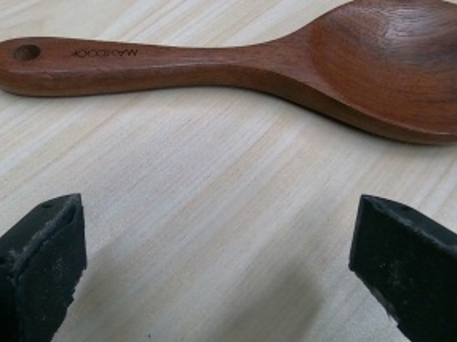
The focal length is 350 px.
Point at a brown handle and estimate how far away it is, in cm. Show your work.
Position in the image: (34, 66)
Edges: (118, 43), (118, 91)
Span in the image = 91 - 43 = 48 px
Real span ≈ 1.9 cm
Distance from the camera = focal length × real span / span in the image = 350 × 1.9 / 48 = 13.9 cm
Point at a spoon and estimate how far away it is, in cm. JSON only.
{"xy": [408, 67], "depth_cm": 15.0}
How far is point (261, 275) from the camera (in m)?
0.116
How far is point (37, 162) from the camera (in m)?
0.128
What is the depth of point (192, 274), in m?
0.115
